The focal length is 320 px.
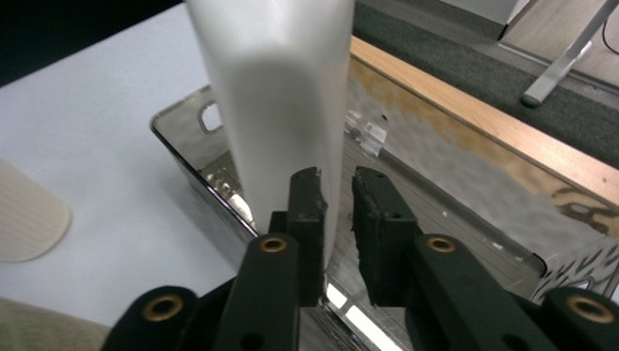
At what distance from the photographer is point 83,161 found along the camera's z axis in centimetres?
29.7

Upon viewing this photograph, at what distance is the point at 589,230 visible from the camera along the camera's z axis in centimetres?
19.2

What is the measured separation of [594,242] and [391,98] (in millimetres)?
159

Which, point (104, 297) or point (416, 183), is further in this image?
point (416, 183)

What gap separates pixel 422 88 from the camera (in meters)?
0.36

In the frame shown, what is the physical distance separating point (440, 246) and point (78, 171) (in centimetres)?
32.7

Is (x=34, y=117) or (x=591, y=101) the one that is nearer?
(x=34, y=117)

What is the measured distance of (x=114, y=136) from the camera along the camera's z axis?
31.3 cm

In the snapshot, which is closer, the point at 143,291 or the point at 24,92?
the point at 143,291

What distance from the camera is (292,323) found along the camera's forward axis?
5.0 cm

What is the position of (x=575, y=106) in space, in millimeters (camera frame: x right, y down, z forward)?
(995, -257, 1173)

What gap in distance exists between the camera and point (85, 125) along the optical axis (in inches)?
12.71

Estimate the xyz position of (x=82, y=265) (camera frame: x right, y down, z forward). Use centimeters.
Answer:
(-17.4, 6.9, 24.2)

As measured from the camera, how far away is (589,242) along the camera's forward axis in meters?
0.20

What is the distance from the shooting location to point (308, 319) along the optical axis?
0.21 meters

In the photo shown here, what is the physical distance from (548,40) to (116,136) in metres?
1.74

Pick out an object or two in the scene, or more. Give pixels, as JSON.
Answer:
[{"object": "tray", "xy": [219, 176]}, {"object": "spray bottle", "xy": [282, 94]}]

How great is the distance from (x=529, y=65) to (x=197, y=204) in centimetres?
152.3
